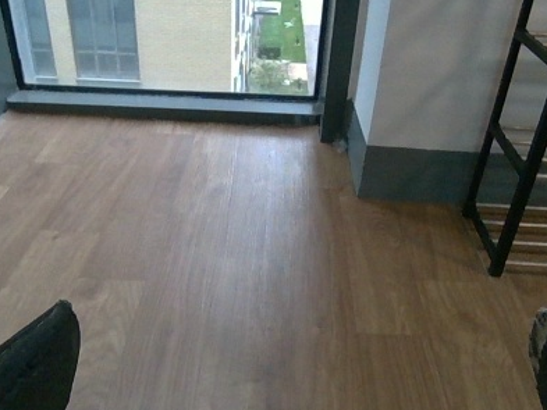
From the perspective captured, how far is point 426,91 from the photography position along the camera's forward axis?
3.411ft

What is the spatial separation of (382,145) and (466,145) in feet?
0.536

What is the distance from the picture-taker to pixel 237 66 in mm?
1602

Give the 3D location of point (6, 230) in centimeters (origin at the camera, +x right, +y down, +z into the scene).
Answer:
(-46.9, 4.4, 95.2)

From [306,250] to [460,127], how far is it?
1.310 ft

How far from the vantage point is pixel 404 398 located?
2.250ft

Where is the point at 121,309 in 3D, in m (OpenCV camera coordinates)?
(-0.219, 0.151, 0.792)

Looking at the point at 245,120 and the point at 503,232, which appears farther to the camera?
the point at 245,120

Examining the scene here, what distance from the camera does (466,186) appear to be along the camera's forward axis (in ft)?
3.670

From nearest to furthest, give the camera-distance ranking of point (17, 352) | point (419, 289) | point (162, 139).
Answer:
1. point (17, 352)
2. point (419, 289)
3. point (162, 139)

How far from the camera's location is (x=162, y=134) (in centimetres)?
133.6

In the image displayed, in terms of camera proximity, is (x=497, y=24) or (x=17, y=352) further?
(x=497, y=24)

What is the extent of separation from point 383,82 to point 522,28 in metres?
0.243

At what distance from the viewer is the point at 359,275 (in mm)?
884

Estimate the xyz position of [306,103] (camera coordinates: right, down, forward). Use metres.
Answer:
(0.090, -0.278, 1.525)

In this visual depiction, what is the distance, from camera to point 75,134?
1.319 meters

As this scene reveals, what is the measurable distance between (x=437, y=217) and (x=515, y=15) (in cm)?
37.0

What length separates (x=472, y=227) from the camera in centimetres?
102.0

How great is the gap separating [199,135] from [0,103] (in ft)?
1.889

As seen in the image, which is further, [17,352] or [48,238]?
[48,238]

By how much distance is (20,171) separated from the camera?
1.142 meters

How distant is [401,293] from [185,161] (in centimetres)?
57.6

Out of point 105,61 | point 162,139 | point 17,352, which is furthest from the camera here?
point 105,61
